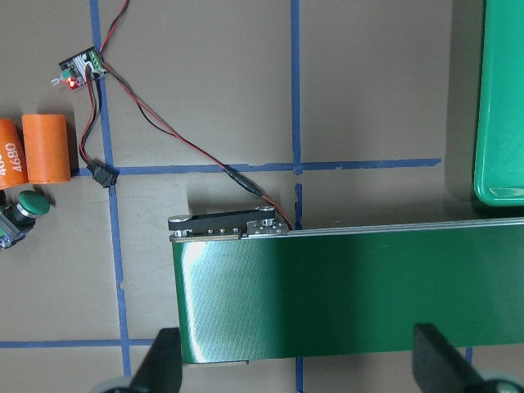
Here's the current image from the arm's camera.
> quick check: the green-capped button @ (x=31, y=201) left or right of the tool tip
left
